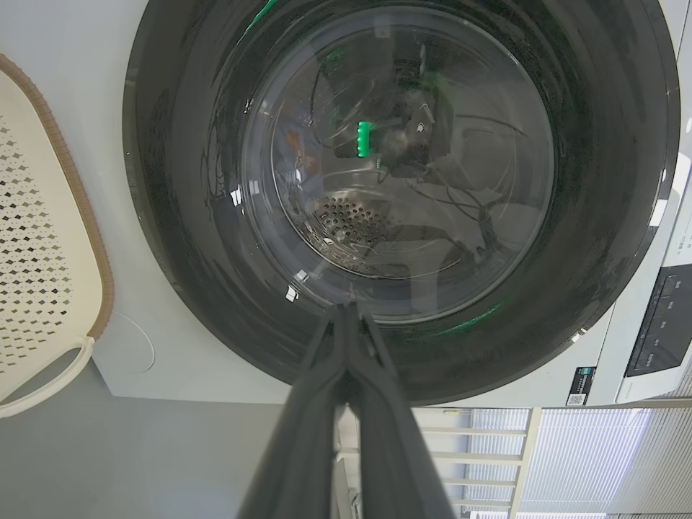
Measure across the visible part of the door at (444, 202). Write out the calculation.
Actual span ≈ 45.9 cm
Opposite edges: (134, 202), (656, 202)
Apparent span = 656 − 134 = 522 px
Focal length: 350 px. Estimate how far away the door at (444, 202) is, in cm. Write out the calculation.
Depth = focal length × actual span ÷ apparent span = 350 × 45.9 ÷ 522 = 30.8 cm
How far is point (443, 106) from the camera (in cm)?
31.8
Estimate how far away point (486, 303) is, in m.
0.36
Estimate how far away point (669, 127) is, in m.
0.25
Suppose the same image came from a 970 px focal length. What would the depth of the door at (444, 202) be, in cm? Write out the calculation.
Depth = focal length × actual span ÷ apparent span = 970 × 45.9 ÷ 522 = 85.3 cm
